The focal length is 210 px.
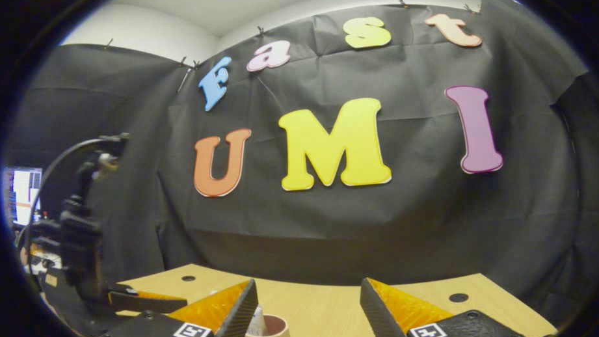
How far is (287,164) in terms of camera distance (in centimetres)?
71.4

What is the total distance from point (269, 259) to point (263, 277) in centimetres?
8.5

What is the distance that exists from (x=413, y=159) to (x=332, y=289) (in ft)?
1.59

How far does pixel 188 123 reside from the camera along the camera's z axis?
1.04 metres

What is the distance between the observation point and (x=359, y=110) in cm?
64.8

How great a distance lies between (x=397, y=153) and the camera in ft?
1.84

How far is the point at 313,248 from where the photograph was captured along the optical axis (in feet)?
1.91

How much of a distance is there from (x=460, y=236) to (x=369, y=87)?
61.7 cm

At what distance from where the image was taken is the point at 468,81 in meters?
0.46

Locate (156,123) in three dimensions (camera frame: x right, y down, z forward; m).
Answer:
(-0.887, -0.344, 1.043)

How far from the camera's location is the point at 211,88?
1060 millimetres

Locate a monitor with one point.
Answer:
(21, 194)

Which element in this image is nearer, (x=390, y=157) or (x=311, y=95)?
(x=390, y=157)

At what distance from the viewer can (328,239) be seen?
1.882ft

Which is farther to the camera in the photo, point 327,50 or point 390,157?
point 327,50

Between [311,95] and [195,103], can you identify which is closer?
[311,95]

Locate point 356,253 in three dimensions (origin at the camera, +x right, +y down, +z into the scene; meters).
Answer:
(0.162, 0.275, 0.540)

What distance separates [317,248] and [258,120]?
0.60 m
